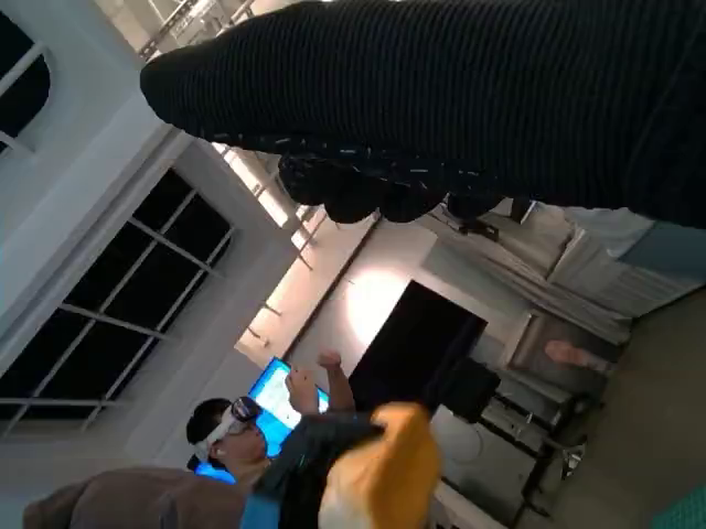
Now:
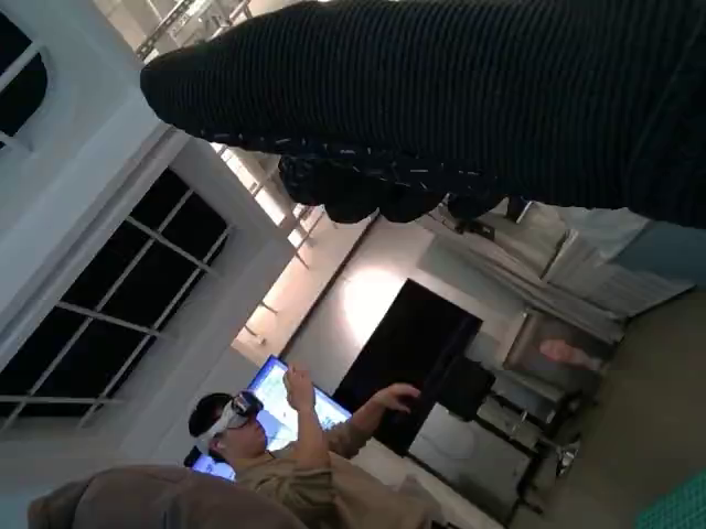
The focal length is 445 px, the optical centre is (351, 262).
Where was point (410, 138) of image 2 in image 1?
on the gripper
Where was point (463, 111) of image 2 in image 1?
on the gripper
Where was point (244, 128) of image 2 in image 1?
on the gripper
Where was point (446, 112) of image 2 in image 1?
on the gripper
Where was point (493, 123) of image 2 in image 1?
on the gripper
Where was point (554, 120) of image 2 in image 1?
on the gripper
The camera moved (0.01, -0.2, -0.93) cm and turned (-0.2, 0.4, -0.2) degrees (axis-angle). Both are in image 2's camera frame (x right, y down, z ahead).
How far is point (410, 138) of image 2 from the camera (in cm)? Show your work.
Match in image 1: it moves with the camera, so can't triangulate
Depth ≈ 6.8 cm
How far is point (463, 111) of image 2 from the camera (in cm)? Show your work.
Match in image 1: it moves with the camera, so can't triangulate
Depth ≈ 6.3 cm
